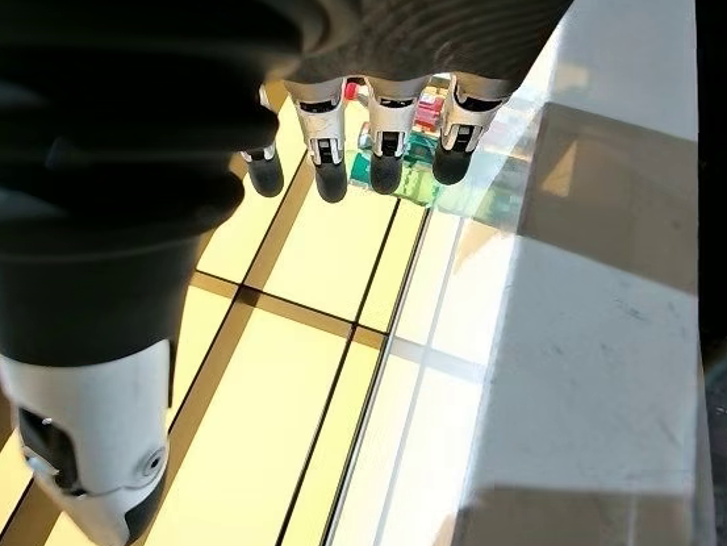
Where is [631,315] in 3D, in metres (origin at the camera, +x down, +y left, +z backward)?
(0.010, -0.061, -0.100)

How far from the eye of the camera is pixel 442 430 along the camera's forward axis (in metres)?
0.113

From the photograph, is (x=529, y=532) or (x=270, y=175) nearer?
(x=529, y=532)

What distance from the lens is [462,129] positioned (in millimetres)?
140

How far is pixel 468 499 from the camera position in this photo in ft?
0.272

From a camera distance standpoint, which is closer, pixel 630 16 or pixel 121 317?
pixel 121 317

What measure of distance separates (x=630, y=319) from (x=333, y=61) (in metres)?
0.086

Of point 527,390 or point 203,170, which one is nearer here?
point 203,170

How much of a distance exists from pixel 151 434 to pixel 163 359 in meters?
0.017

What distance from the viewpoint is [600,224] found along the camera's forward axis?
0.108 meters

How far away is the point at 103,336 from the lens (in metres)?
0.059

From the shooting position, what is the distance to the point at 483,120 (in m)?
0.134

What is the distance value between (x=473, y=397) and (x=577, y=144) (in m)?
0.073

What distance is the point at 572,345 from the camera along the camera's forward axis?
0.097m

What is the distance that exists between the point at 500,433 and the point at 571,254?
0.152ft

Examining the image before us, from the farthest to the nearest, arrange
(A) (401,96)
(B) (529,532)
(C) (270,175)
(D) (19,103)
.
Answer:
(C) (270,175) → (A) (401,96) → (B) (529,532) → (D) (19,103)

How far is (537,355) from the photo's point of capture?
0.313 ft

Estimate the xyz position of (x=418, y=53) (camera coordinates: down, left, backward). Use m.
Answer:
(-0.042, -0.010, -0.084)

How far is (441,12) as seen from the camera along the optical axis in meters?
0.075

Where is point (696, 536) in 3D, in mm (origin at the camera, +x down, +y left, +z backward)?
(51, -65, -83)

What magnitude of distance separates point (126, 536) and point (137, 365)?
0.044m

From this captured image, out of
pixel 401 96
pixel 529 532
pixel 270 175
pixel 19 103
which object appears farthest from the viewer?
pixel 270 175

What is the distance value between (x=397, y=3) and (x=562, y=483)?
0.308 feet
